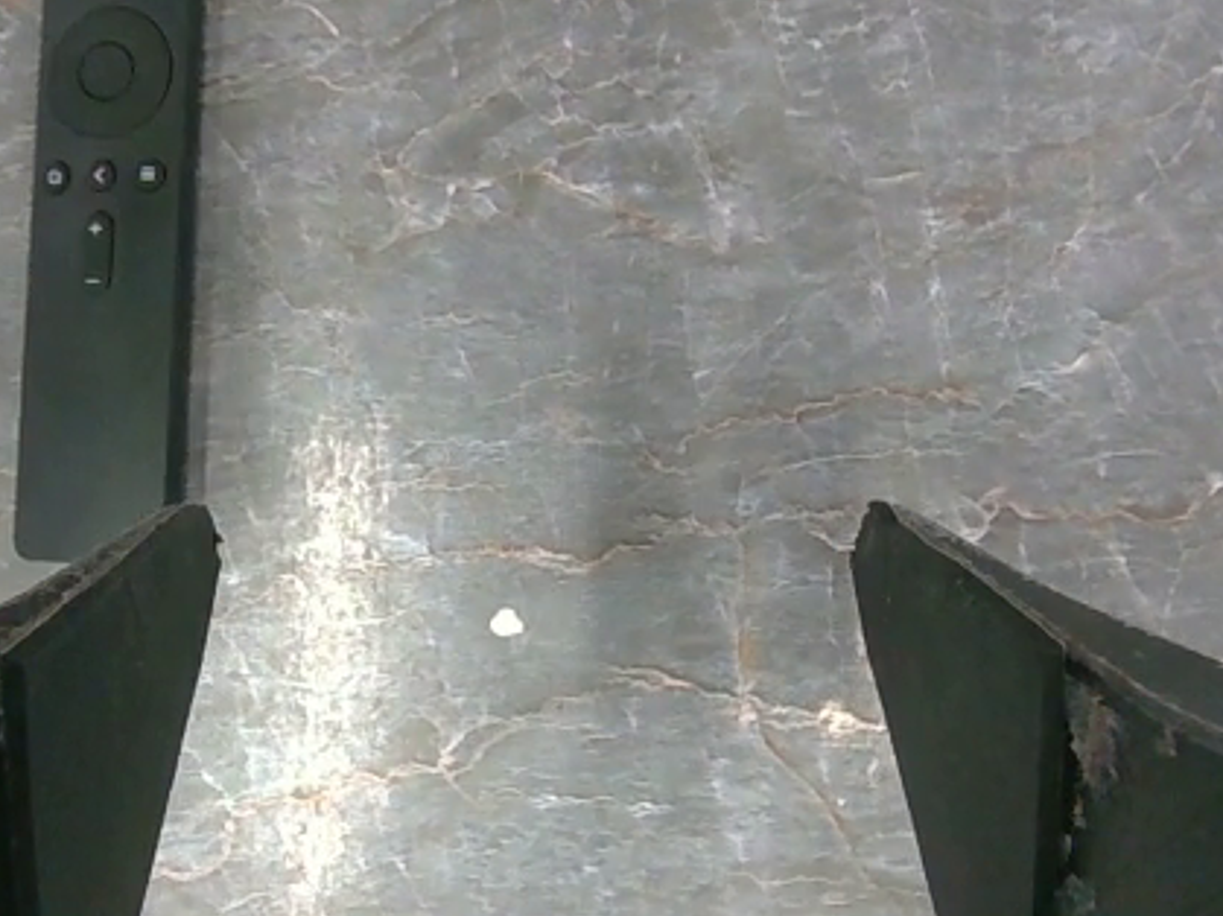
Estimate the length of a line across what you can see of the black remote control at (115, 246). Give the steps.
Real size ≈ 3.9 cm
Edge pixels: (29, 242), (189, 250)
Size in pixels = √((189 − 29)² + (250 − 242)²) = 160 px
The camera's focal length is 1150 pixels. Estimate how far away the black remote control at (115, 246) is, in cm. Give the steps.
Distance from the camera = focal length × real size / size in pixels = 1150 × 3.9 / 160 = 28.0 cm
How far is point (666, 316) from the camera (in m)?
0.26
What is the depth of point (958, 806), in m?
0.12
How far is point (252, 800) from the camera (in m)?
0.27
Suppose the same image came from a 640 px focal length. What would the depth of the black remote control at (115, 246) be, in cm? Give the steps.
Distance from the camera = focal length × real size / size in pixels = 640 × 3.9 / 160 = 15.6 cm
